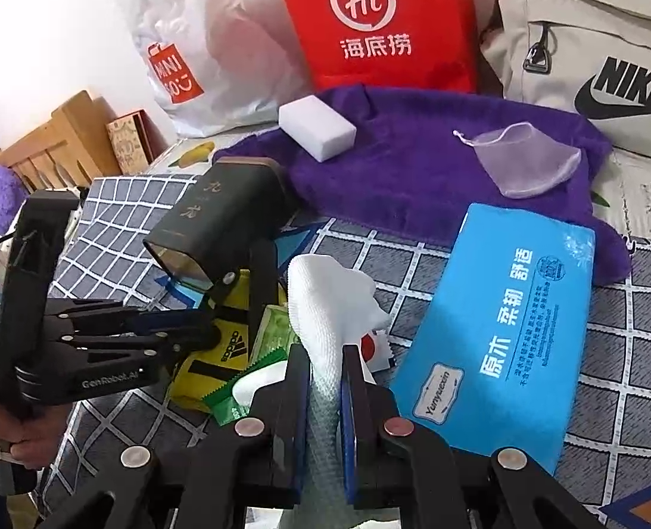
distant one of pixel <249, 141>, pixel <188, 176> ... pixel <188, 176>
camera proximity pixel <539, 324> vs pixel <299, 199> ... pixel <539, 324>
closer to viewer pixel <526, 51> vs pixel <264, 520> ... pixel <264, 520>
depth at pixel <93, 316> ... 223 millimeters
